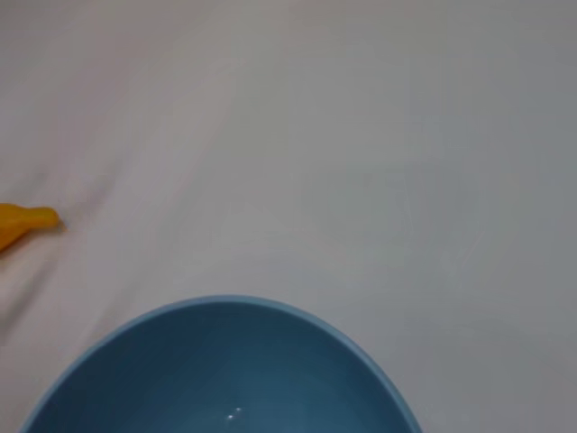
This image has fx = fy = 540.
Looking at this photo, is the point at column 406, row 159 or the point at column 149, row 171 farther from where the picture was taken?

point at column 149, row 171

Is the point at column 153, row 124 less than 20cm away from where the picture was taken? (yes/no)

No

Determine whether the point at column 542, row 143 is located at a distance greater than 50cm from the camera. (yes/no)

No

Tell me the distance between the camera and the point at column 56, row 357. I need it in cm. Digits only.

32.3

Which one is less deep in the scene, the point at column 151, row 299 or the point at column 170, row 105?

point at column 151, row 299

